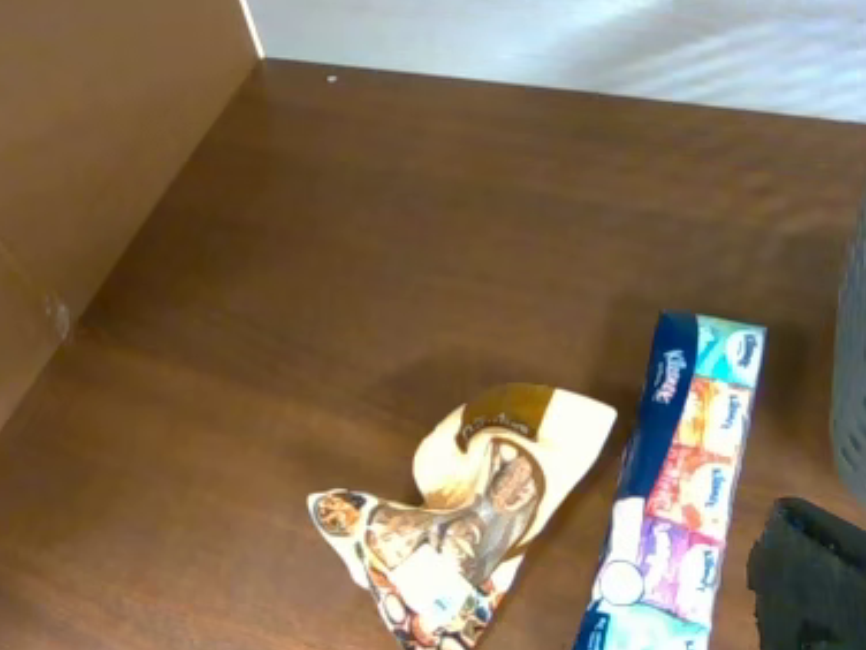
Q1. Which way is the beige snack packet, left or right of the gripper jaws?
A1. Right

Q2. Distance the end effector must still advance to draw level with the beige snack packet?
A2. About 29.2 cm

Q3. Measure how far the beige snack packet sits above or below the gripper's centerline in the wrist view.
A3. Down 30.6 cm

